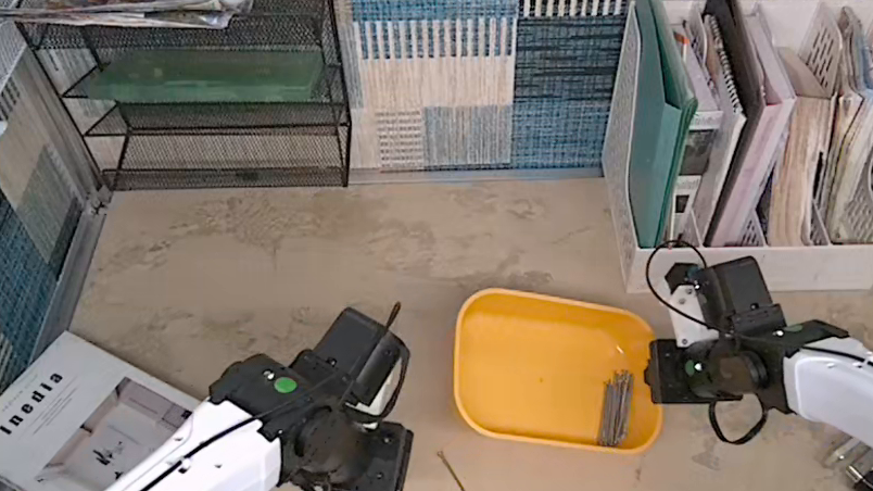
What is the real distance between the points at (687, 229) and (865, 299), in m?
0.255
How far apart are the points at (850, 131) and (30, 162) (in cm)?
105.1
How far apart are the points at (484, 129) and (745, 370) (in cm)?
61.8
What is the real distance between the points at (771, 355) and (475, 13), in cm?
60.2
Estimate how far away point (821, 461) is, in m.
0.933
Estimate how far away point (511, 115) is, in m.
1.191
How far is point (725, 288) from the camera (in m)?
0.762
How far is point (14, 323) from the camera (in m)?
1.054
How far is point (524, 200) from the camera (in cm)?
120.0
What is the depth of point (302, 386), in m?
0.580
